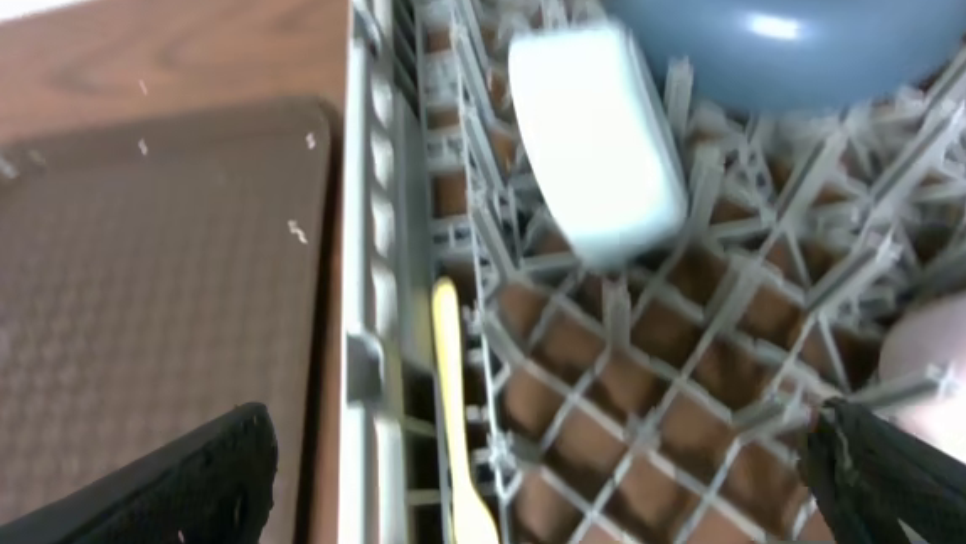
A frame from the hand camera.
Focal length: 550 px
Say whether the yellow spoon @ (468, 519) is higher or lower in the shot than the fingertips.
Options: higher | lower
lower
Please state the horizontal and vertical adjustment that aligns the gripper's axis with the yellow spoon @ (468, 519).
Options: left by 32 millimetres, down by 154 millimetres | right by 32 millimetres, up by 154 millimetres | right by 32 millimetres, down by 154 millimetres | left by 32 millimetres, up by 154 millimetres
left by 32 millimetres, down by 154 millimetres
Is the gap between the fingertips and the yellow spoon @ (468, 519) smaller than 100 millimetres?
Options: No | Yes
No
